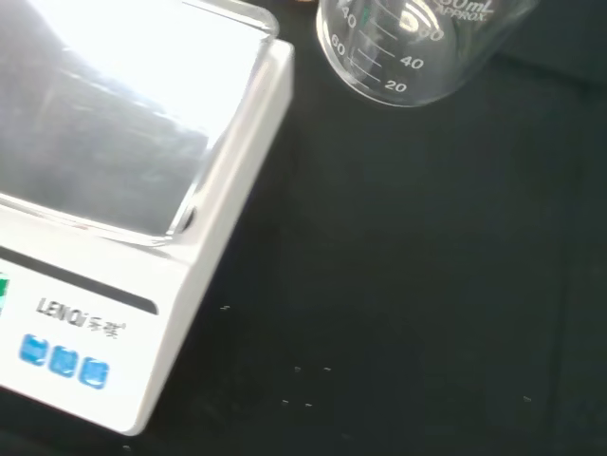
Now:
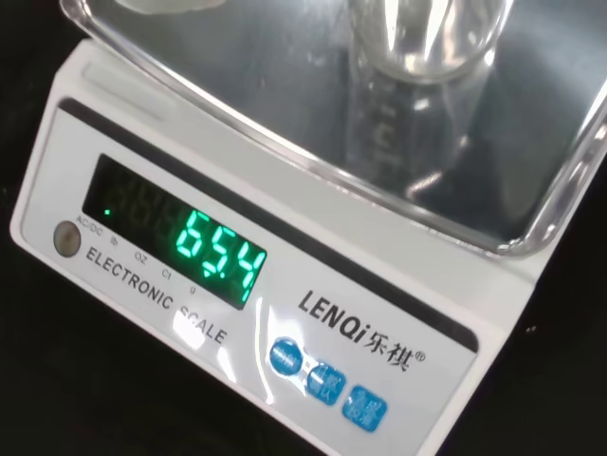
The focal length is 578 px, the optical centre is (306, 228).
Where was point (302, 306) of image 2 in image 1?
[39, 310]
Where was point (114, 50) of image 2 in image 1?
out of view
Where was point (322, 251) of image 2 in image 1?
[47, 268]
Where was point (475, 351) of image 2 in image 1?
[156, 313]
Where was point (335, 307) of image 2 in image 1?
[62, 305]
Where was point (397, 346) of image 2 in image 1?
[108, 323]
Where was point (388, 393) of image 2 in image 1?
[108, 357]
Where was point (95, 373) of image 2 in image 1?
out of view
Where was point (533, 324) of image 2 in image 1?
[226, 304]
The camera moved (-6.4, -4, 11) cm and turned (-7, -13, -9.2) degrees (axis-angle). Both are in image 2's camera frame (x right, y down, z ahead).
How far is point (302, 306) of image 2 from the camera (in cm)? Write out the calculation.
Same point in image 1: (39, 310)
Lens distortion: small
With the camera's turn undone = (39, 310) rotated by (7, 13, 9.2) degrees = (183, 205)
Shift in x = 183 - 302 = -119 px
Pixels from centre = 183 - 306 = -123 px
Depth = (focal length * move right - pixels from centre * move ahead) / shift = (578 * (-6.4) - (-123) * 11) / (-119) = (-3699.2 - (-1353)) / (-119) = -2346.2 / (-119) = 19.7 cm
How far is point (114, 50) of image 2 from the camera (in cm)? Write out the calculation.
Same point in image 1: out of view, so can't triangulate
Depth ≈ 19.5 cm
